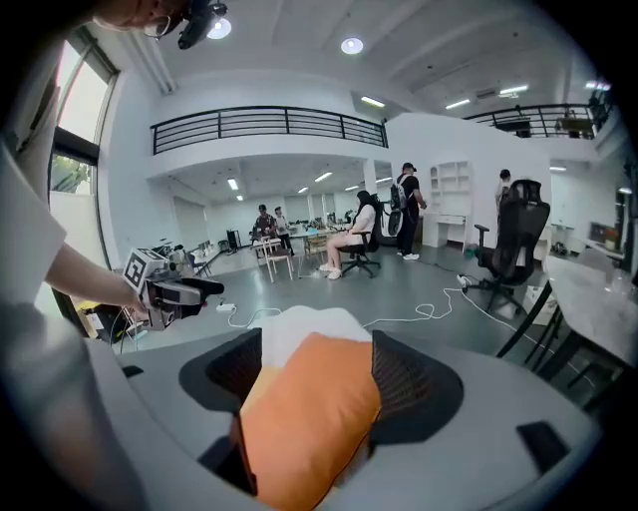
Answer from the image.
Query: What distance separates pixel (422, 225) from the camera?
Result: Roughly 336.3 cm
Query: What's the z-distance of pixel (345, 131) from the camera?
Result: Roughly 342.2 cm
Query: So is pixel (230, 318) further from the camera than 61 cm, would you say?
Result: Yes
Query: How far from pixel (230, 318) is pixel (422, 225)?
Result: Roughly 438.2 cm
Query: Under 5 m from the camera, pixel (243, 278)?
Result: Yes
